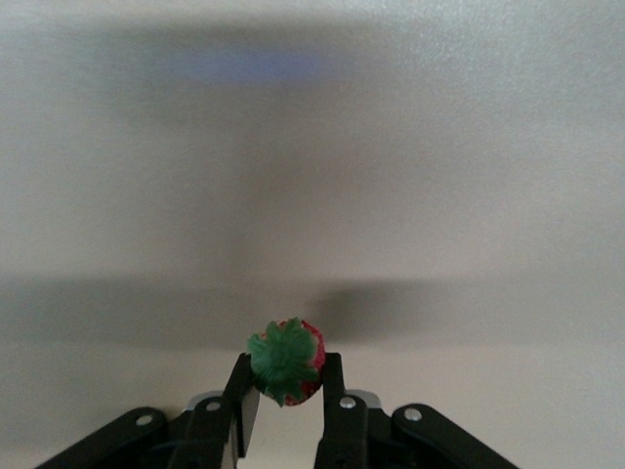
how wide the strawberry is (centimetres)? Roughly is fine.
3 centimeters
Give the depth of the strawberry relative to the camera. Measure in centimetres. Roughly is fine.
14 centimeters
